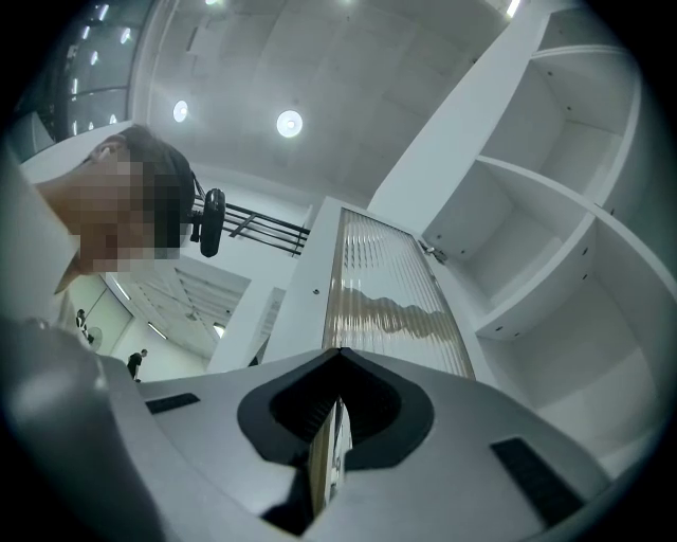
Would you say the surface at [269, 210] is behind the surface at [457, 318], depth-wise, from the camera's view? yes
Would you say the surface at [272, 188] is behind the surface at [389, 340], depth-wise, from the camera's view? yes
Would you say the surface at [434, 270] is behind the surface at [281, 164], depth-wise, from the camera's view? no
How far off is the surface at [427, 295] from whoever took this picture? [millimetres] 249 millimetres
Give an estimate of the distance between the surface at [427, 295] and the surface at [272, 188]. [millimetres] 3741 millimetres
